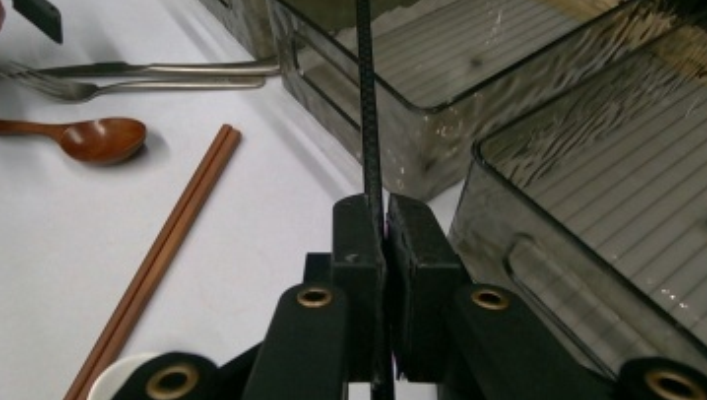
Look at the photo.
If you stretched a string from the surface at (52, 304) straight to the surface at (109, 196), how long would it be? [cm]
7.2 centimetres or so.

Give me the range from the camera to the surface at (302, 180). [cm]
Around 26.4 centimetres.

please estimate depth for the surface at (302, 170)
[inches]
Depth: 10.5 inches.

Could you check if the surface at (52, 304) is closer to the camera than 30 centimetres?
yes

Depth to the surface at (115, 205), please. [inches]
Depth: 10.1 inches.

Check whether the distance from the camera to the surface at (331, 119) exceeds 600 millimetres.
no

